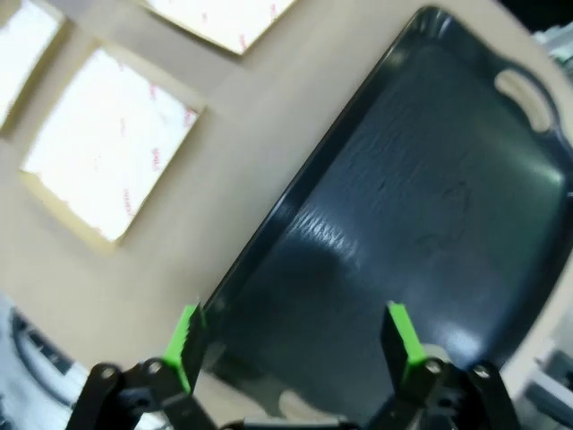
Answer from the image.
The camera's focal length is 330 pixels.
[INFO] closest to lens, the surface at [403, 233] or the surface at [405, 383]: the surface at [405, 383]
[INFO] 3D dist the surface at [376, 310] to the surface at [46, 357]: 20.3 inches
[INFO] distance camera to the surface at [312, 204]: 10.1 inches
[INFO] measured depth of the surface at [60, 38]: 8.9 inches
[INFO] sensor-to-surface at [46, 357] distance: 15.5 inches
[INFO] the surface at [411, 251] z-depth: 10.4 inches
